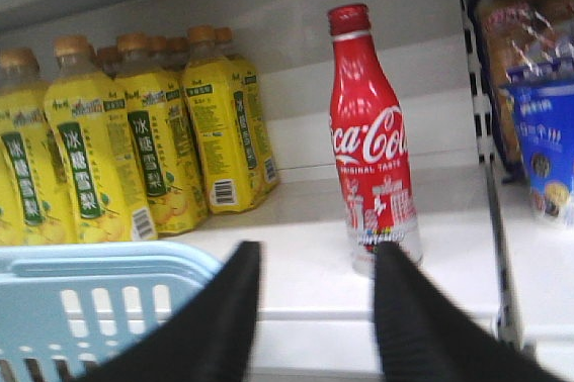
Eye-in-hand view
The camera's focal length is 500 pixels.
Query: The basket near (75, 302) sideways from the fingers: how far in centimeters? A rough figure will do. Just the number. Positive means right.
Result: -14
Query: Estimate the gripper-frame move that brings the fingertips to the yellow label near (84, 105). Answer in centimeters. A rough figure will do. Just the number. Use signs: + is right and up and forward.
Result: [-20, -5, 33]
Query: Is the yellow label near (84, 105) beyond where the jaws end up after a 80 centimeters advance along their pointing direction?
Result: no
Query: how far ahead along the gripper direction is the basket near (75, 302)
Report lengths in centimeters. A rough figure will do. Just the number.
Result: 13
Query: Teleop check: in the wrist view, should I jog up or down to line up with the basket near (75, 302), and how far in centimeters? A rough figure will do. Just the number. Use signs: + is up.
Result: -11
